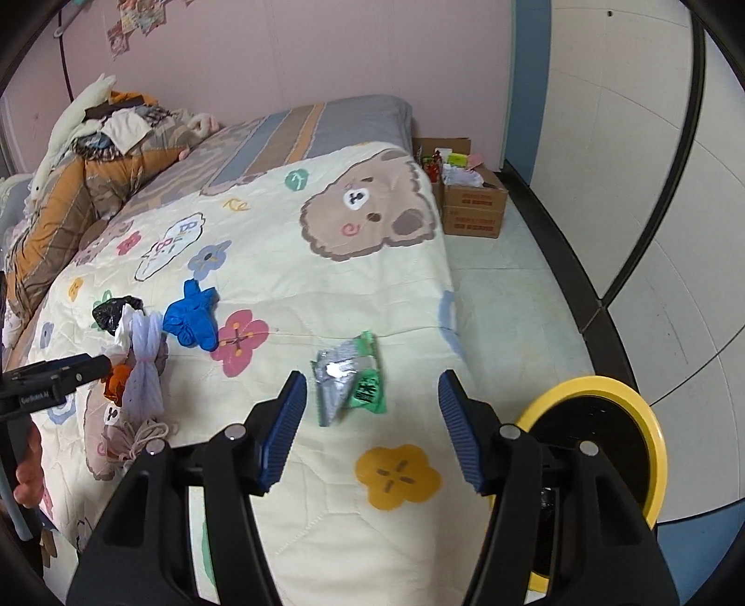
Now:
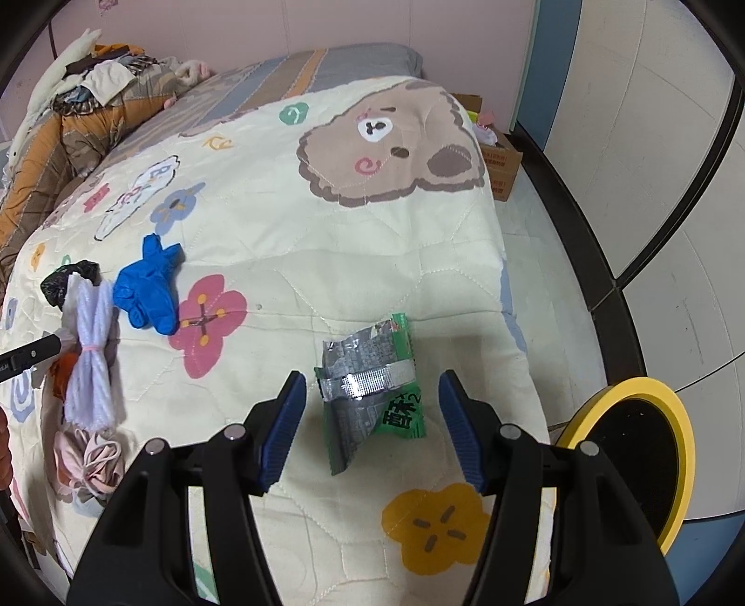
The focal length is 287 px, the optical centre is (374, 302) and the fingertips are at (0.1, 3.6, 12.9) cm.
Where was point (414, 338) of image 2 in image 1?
[379, 348]
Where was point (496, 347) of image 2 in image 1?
[435, 352]
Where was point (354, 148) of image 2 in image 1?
[341, 215]
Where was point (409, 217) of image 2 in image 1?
[378, 266]
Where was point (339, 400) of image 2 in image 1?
[325, 381]
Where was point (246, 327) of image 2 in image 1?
[268, 342]
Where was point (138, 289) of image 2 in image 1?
[187, 318]
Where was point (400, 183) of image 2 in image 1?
[373, 241]
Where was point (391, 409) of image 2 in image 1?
[359, 390]
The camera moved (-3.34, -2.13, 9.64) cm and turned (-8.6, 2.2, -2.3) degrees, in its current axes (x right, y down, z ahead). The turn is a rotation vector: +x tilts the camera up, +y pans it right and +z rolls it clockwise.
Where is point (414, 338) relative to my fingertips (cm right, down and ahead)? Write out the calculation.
Match in image 1: (379, 348)
Lens distortion: small
With the camera's turn undone = (379, 348) rotated by (8.6, -2.2, 2.3) degrees = (367, 304)
Disparity in x = 367 - 414 = -47 px
Pixels from centre = 367 - 374 = -7 px
Depth = (focal length * move right - pixels from centre * move ahead) / disparity = (287 * (-3.34) - (-7) * 9.64) / (-47) = (-958.58 - (-67.48)) / (-47) = -891.1 / (-47) = 19.0 cm
Right of the camera = (x - centre x) * depth / focal length = (414 - 374) * 19.0 / 287 = 2.6 cm
Down from the camera = (y - centre y) * depth / focal length = (338 - 302) * 19.0 / 287 = 2.4 cm
Offset = (right, down, depth) - fingertips = (2.6, 2.4, 19.0) - (0.1, 3.6, 12.9) = (2.5, -1.2, 6.1) cm
Between the fingers? no
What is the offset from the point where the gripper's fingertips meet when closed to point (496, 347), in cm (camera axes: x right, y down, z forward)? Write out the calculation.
Match in image 1: (435, 352)
Lens distortion: too large to triangulate
Depth ~ 17.7 cm
Right of the camera ~ 8.1 cm
Down from the camera ~ 3.0 cm
Offset = (right, down, depth) - fingertips = (8.1, 3.0, 17.7) - (0.1, 3.6, 12.9) = (8.0, -0.6, 4.8) cm
Between the fingers? no
